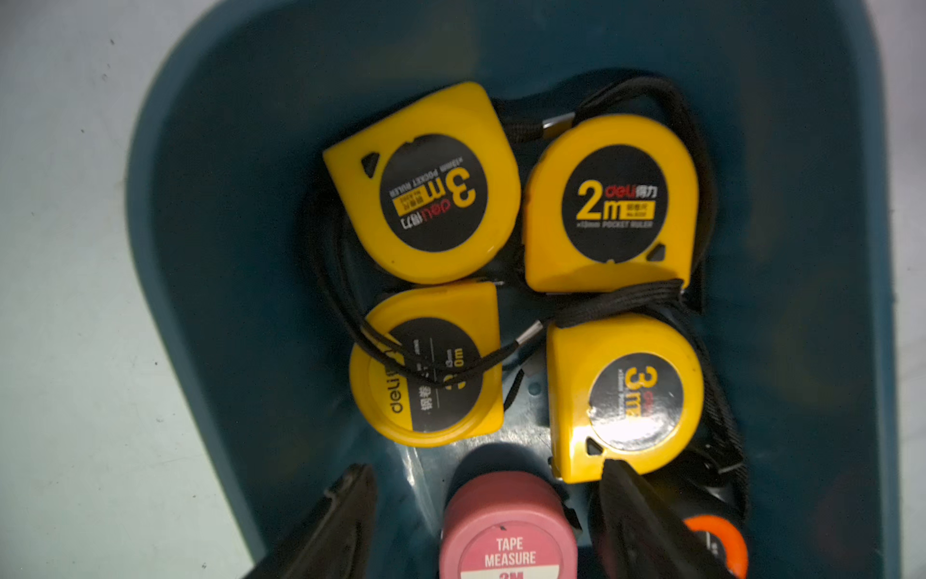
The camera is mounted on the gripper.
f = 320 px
Query: Is the smaller yellow tape measure at (625,375) right of the gripper or left of it?
Result: right
Query: By how much should the gripper move forward to bring its tips level with the smaller yellow tape measure at (625,375)?
Result: about 0.9in
Query: What vertical offset, in the gripper frame, lies between the smaller yellow tape measure at (625,375) and the gripper's approach axis?
Result: 0.6in up
